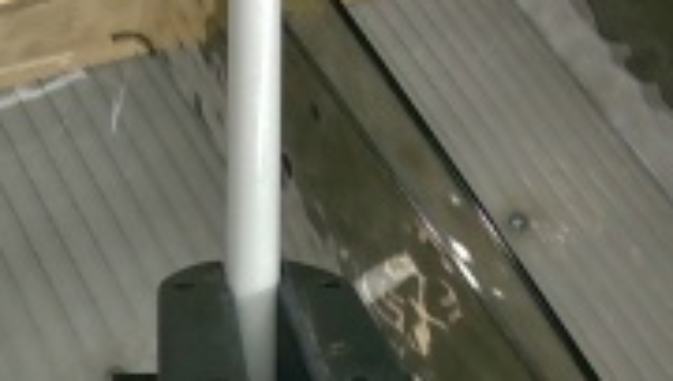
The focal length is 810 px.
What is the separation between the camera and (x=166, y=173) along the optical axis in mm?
290

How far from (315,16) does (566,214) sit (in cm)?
14.6

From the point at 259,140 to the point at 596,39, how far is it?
1.006ft

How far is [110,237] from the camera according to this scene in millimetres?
268

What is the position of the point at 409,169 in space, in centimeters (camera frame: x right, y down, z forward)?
(1.9, -0.5, 23.1)

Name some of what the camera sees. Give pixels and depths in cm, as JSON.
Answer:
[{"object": "white chopstick", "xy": [252, 69], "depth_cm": 10.6}]

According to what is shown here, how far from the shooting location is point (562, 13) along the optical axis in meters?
0.389

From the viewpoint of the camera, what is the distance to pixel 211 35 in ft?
0.944

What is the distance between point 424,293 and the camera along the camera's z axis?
235mm

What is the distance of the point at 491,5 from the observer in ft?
1.291

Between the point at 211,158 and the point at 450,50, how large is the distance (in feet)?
0.411

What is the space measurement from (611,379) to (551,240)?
5.6 centimetres

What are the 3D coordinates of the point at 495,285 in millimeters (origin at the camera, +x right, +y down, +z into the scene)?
(39, 25, 218)

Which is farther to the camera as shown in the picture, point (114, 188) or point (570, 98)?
point (570, 98)

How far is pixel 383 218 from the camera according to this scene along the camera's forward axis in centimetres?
24.0

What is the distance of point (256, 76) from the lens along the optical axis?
0.105 m

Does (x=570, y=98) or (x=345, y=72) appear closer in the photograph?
(x=345, y=72)

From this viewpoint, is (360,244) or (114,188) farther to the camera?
(114,188)
